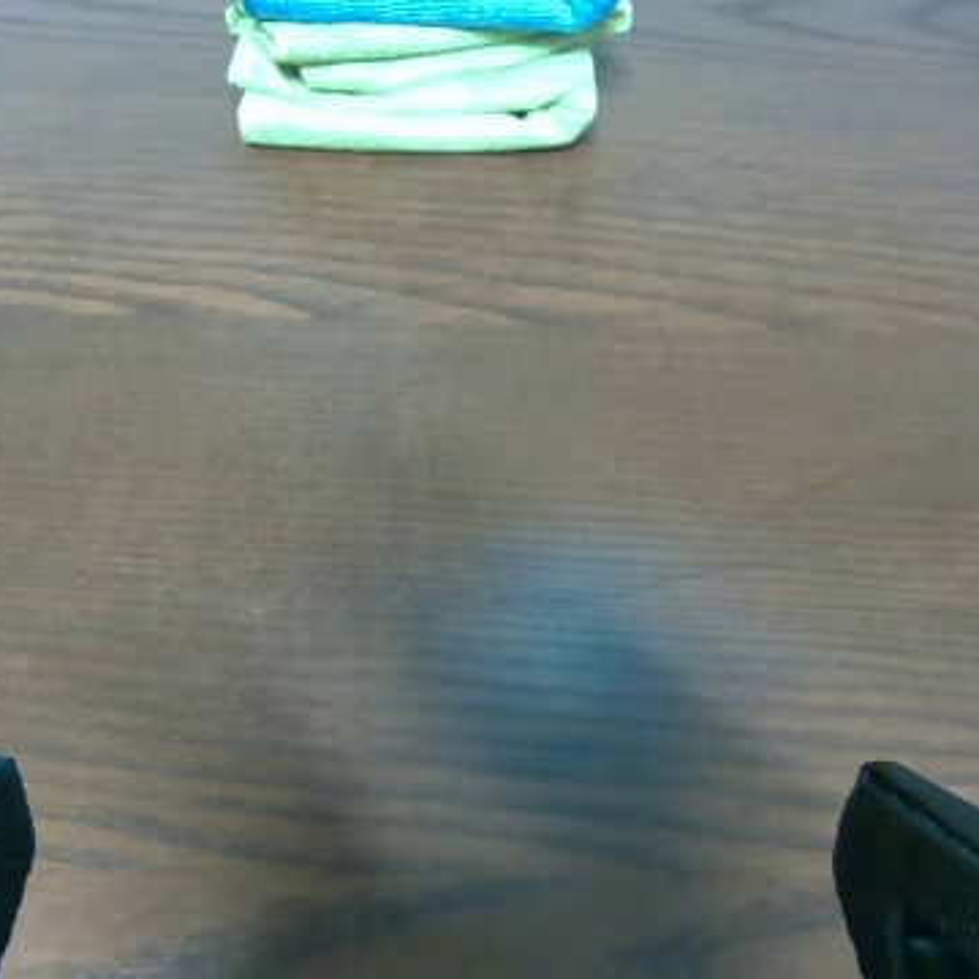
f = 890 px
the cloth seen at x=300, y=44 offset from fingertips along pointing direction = 313 millimeters
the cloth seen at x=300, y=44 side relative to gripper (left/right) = left
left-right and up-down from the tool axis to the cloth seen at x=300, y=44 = left 49 millimeters; up 78 millimeters
